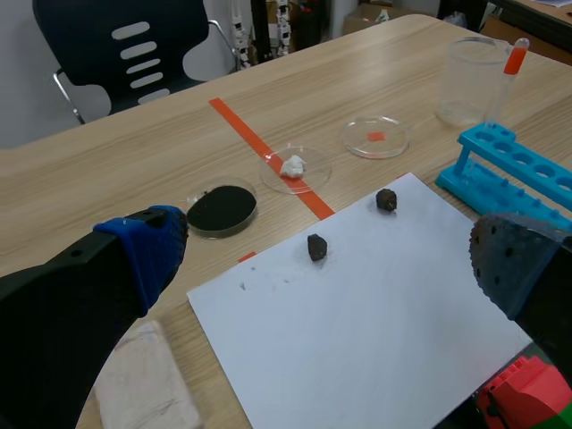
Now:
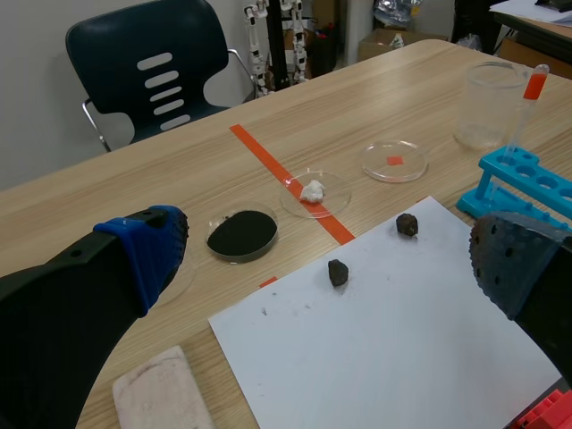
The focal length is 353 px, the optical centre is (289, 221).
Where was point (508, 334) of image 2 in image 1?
[481, 306]
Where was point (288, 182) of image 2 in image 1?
[268, 157]
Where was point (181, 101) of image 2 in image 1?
[160, 74]
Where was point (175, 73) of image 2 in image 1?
[153, 44]
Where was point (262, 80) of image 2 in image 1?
[245, 55]
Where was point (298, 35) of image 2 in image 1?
[282, 8]
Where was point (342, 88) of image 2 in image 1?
[325, 63]
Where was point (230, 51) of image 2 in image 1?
[210, 22]
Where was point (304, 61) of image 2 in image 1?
[288, 35]
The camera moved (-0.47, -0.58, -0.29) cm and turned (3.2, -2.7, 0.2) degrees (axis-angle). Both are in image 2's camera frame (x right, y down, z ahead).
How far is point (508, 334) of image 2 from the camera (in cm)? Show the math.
Same point in image 1: (481, 306)
Lens distortion: small
Without the rotation = (481, 306) rotated by (-3.2, 2.7, -0.2) degrees = (507, 329)
Parallax in y = 329 - 334 = -5 px, too small to triangulate
Depth ≈ 30.7 cm
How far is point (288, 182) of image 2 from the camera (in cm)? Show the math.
Same point in image 1: (268, 157)
Lens distortion: small
Without the rotation = (268, 157) rotated by (-3.2, 2.7, -0.2) degrees = (285, 177)
Parallax in y = 177 - 182 = -5 px, too small to triangulate
Depth ≈ 48.3 cm
